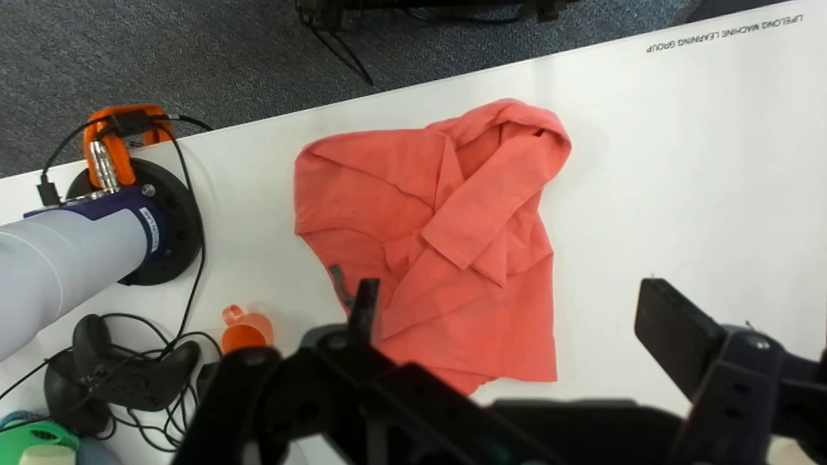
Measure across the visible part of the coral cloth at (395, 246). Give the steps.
True size ≈ 29.1 cm
Edges: (311, 246), (550, 246)
Apparent size = 550 − 311 = 239 px
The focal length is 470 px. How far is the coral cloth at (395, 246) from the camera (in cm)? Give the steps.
Depth = focal length × true size ÷ apparent size = 470 × 29.1 ÷ 239 = 57.2 cm
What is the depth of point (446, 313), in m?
0.574
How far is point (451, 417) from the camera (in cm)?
8.4
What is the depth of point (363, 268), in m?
0.594
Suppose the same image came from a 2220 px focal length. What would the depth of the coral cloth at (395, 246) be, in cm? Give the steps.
Depth = focal length × true size ÷ apparent size = 2220 × 29.1 ÷ 239 = 270.3 cm
